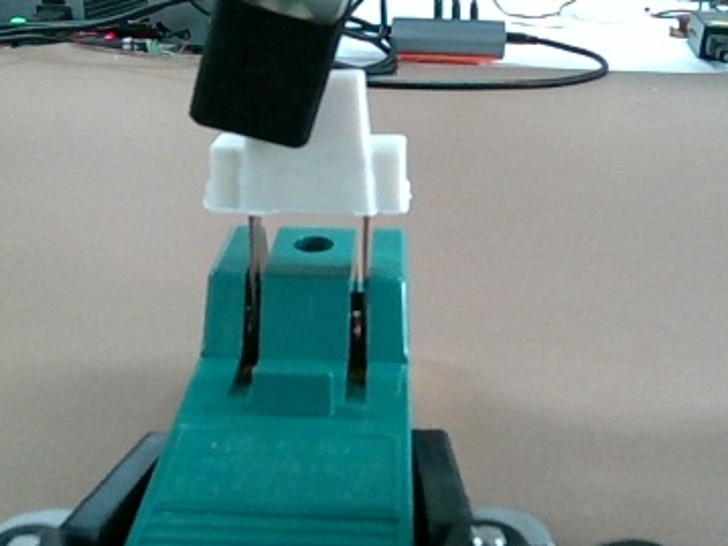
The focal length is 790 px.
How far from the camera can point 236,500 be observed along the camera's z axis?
0.130 metres

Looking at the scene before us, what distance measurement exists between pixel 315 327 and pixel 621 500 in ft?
0.258

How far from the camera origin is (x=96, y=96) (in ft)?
1.603

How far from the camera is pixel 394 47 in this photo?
0.604 m

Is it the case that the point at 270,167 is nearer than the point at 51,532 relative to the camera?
No

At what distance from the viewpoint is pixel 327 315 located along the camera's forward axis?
0.525 ft

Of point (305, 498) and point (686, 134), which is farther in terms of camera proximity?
point (686, 134)

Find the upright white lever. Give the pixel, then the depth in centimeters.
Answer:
(313, 151), 14.9 centimeters

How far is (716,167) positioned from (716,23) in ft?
1.242

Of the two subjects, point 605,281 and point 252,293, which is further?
point 605,281

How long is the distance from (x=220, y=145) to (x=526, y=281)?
0.493 ft

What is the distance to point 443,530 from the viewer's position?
12.6cm

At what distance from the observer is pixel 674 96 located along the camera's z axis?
0.519 meters

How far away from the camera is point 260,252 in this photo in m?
0.178

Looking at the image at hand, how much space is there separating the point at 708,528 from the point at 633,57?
1.999 feet

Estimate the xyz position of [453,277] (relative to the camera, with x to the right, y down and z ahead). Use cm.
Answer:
(3.1, 0.1, 27.5)

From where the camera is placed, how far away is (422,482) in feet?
0.456

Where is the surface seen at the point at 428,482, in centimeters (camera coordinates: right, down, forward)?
(1.1, 3.6, 13.9)
